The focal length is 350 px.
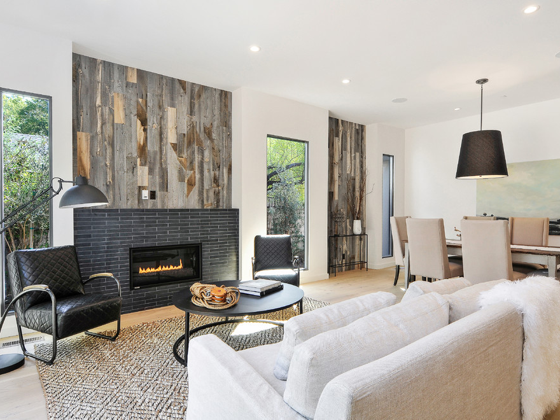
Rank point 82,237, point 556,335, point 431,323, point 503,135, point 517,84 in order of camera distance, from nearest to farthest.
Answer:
point 431,323 < point 556,335 < point 82,237 < point 517,84 < point 503,135

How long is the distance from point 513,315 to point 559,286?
0.60 m

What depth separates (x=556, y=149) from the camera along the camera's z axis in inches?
195

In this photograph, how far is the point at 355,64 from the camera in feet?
12.8

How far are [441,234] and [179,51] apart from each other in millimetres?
3398

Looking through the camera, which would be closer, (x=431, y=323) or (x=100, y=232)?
(x=431, y=323)

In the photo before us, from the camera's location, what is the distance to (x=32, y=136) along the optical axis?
3381 mm

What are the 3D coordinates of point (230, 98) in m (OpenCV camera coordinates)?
(-0.69, -1.53, 4.90)

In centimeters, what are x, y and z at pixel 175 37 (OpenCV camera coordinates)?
(-98, -162, 335)

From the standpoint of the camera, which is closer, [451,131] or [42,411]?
[42,411]

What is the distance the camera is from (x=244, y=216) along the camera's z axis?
4.76 m

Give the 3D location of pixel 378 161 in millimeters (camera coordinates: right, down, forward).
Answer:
(1857, -904, 6578)

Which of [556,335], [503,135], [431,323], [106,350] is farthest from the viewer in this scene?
[503,135]

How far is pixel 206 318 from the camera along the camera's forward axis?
3.58 metres

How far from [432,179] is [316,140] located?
2.58 meters

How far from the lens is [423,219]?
400 centimetres

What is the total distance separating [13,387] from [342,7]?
3.56m

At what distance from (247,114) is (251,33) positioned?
157cm

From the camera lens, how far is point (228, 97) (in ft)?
16.0

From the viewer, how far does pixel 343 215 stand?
632 centimetres

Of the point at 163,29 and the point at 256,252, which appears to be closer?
the point at 163,29

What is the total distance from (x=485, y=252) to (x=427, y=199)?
11.0 ft

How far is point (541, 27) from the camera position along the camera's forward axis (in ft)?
9.79
